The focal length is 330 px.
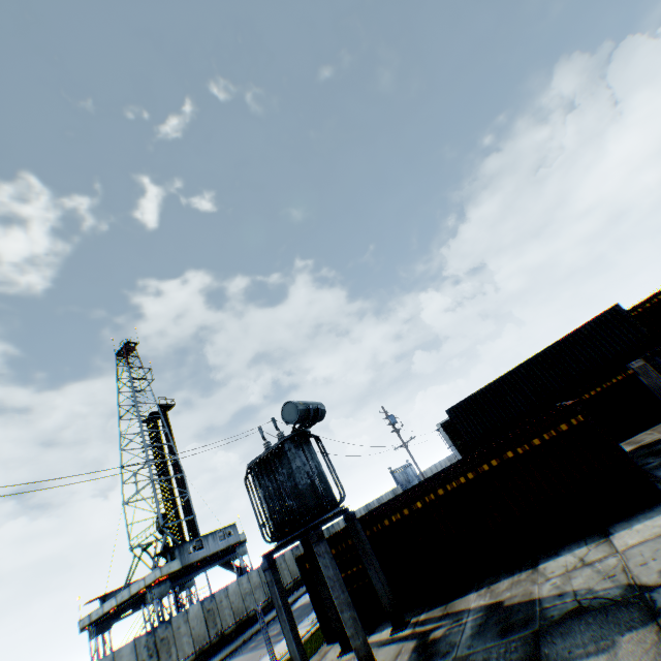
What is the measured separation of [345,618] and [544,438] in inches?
306

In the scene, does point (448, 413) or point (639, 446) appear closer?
point (639, 446)

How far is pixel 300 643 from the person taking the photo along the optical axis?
9578mm

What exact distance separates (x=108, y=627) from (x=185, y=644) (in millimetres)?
14996

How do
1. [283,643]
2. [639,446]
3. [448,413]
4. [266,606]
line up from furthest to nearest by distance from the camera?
[266,606]
[448,413]
[283,643]
[639,446]

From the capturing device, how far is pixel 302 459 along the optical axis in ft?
37.1

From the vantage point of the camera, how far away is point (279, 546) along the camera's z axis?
10.4 meters

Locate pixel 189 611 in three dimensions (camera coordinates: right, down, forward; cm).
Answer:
(-1015, 2026, 2380)

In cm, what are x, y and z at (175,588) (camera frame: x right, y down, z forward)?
(-1554, 2575, 3303)

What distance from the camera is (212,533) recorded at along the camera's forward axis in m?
32.5

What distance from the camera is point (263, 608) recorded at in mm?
27969

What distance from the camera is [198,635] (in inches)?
918

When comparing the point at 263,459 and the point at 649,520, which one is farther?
the point at 263,459

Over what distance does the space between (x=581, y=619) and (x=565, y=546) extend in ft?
12.4

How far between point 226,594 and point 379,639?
73.1 feet

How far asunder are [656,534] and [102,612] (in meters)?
41.4

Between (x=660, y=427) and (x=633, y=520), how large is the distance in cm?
1052

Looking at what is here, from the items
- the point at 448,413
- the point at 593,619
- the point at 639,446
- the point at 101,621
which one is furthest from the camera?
the point at 101,621

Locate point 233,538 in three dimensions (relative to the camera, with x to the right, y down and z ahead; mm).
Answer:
(-9889, 21311, 33844)

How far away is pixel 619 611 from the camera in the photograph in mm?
5758

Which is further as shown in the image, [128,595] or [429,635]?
[128,595]

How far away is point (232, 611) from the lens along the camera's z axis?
2600 cm

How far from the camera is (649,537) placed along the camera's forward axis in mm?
7422
